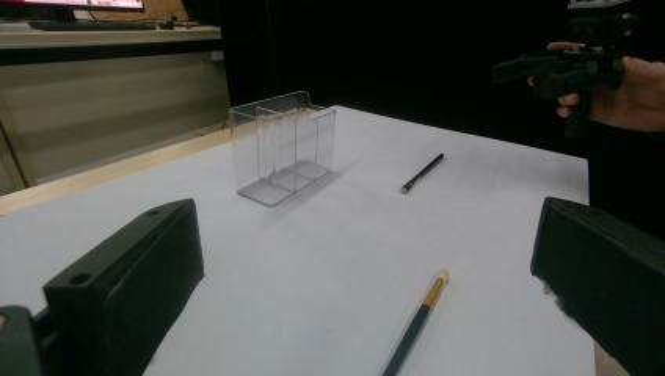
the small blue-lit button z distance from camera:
No small blue-lit button in view
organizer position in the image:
(283,144)
